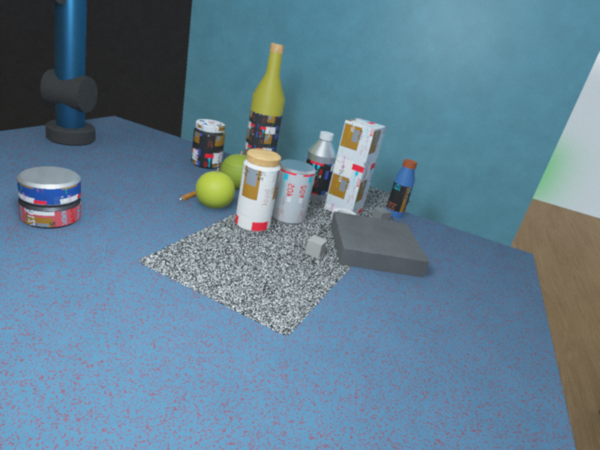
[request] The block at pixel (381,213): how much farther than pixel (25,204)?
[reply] 288 mm.
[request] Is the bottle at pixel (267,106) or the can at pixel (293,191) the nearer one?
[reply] The can.
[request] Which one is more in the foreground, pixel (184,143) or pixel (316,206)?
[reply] Pixel (316,206).
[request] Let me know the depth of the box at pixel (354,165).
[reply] 886 mm.
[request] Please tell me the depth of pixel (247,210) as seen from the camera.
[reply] 758 mm.
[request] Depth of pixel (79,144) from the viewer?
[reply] 997 mm.
